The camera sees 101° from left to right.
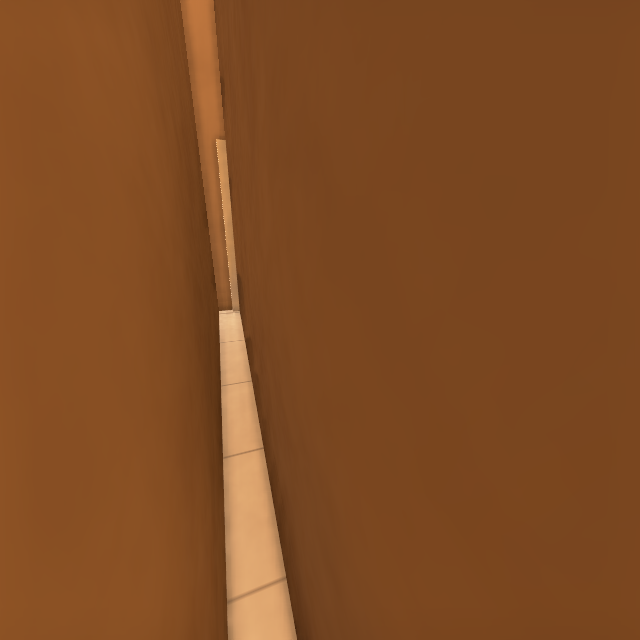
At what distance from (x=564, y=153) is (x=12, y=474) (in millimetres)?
188

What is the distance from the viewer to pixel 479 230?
0.259 feet

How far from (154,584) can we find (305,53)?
1.403 ft

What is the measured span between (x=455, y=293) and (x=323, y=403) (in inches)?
7.09

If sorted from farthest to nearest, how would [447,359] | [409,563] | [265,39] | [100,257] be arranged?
[265,39] > [100,257] > [409,563] > [447,359]

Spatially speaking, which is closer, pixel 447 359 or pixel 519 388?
pixel 519 388

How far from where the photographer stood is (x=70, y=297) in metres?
0.136

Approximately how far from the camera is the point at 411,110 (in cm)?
10.1

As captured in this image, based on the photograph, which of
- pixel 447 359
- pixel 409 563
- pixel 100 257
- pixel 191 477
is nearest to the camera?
pixel 447 359

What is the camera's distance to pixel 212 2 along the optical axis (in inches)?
50.07

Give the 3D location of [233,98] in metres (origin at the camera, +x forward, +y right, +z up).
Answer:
(0.790, -0.260, 0.666)

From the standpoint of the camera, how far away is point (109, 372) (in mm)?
169

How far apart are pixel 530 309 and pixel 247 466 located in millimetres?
1090

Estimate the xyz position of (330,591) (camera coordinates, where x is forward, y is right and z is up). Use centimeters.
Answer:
(28.4, 1.1, -29.3)

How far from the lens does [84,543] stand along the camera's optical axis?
12.7 cm

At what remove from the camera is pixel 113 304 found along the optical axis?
0.185 m

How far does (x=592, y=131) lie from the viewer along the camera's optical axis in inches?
2.11

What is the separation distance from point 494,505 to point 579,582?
22 mm

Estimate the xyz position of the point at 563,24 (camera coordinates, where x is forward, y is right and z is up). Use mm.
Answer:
(56, 52, 63)

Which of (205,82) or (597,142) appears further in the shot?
(205,82)

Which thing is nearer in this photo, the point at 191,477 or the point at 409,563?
the point at 409,563

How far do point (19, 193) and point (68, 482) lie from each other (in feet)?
0.417

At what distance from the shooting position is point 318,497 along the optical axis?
0.293m
